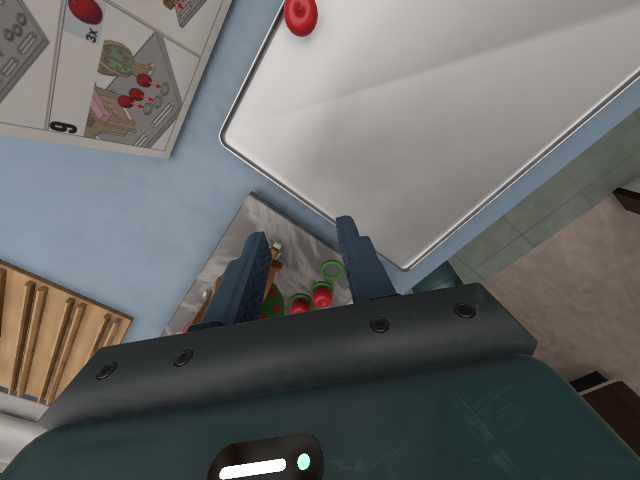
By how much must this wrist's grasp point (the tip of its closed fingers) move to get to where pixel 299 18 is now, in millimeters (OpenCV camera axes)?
(-5, -172, 32)

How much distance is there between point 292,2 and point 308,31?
2.0 centimetres

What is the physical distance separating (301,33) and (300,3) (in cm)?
1.7

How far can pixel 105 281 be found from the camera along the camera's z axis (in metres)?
0.36

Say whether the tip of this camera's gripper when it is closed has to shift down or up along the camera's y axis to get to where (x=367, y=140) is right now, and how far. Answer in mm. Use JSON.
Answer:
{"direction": "up", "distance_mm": 104}

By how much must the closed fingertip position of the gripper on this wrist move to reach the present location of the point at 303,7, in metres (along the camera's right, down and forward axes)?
(-0.002, -0.178, 0.029)

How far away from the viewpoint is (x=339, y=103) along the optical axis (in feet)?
0.77

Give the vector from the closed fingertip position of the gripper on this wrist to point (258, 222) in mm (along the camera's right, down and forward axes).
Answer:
(-64, -20, 133)

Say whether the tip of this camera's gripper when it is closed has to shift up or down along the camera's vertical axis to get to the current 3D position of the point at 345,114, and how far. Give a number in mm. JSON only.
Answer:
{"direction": "up", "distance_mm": 126}

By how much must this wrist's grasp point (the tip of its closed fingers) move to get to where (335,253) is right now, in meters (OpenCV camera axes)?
(0.031, 0.019, 0.153)

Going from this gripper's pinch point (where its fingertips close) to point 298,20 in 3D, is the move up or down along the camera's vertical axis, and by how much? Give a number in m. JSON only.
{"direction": "up", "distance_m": 0.171}

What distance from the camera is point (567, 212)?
1.19 m

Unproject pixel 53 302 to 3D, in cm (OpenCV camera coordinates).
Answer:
(-42.8, 10.0, 37.7)

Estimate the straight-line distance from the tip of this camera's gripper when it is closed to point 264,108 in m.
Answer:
0.16

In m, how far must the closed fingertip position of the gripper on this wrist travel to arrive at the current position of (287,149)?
0.14

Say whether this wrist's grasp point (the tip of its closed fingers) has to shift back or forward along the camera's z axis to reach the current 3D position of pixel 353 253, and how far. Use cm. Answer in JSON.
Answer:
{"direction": "back", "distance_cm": 4.4}

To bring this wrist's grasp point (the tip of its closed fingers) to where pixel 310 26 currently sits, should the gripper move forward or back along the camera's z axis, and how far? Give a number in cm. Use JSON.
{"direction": "forward", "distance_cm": 3.7}

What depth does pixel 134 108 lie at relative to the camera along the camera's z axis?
205 millimetres

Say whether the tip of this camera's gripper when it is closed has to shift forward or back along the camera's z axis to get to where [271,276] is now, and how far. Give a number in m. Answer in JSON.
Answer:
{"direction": "forward", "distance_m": 0.074}

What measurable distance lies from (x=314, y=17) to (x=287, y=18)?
0.070ft
